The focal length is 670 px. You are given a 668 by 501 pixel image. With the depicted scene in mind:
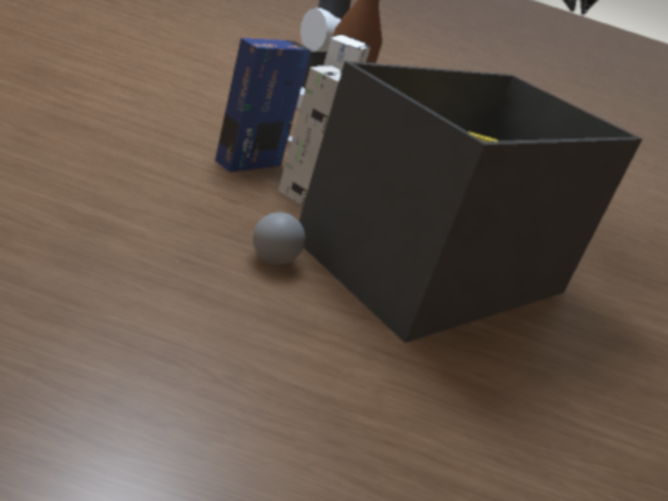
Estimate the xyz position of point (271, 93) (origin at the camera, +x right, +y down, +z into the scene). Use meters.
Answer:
(-0.083, -0.207, 0.872)

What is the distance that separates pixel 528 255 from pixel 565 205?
68mm

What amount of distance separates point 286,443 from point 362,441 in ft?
0.209

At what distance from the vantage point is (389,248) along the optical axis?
67.2 centimetres

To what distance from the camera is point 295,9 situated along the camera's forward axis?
2009 millimetres

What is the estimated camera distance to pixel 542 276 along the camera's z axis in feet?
2.610

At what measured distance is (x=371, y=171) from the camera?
67.8 cm

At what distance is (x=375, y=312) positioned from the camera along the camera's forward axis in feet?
2.299

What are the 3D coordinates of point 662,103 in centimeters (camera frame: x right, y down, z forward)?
(119.8, -53.3, 238.0)

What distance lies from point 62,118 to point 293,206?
1.121 feet

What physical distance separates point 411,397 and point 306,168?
356 mm

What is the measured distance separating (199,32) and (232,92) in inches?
27.31

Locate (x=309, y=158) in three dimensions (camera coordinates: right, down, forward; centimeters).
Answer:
(-3.1, -11.7, 84.4)

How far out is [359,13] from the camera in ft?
3.151

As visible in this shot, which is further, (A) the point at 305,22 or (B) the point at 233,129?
(A) the point at 305,22

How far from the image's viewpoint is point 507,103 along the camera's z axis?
88.4 centimetres

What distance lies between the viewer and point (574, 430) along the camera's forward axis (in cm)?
62.9

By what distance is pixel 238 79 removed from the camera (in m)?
0.851

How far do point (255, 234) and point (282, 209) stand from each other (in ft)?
0.470
